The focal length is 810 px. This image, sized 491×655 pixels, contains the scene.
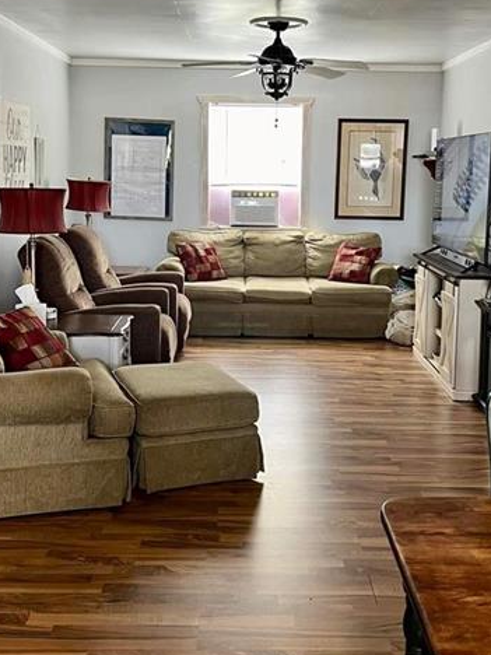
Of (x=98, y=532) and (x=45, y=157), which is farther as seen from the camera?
(x=45, y=157)

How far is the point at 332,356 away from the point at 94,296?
204cm

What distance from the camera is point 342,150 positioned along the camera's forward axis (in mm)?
8068

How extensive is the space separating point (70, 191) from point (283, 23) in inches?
94.2

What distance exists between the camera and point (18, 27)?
232 inches

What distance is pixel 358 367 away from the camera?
6.39 m

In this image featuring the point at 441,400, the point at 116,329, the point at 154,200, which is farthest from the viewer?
the point at 154,200

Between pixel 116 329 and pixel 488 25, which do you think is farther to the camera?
pixel 488 25

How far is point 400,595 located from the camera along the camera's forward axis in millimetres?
3002

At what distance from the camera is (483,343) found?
5.32m

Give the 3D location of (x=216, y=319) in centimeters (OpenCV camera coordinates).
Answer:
(-26, -7, 735)

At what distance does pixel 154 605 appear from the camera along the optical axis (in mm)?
2941

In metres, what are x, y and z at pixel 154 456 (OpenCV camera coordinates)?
(-0.41, 0.59, 3.80)

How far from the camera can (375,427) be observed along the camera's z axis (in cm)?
491

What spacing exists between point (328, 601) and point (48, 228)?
105 inches

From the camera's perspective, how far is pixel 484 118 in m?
6.44

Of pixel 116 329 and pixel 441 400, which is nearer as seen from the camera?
pixel 116 329

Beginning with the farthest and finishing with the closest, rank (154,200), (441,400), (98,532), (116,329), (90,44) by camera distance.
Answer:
1. (154,200)
2. (90,44)
3. (441,400)
4. (116,329)
5. (98,532)

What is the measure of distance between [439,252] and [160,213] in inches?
115

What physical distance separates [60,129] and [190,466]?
4675 millimetres

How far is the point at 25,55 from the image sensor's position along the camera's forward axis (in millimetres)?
6214

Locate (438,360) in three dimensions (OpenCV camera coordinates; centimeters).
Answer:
(143, 24, 608)

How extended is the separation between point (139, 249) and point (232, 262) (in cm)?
104
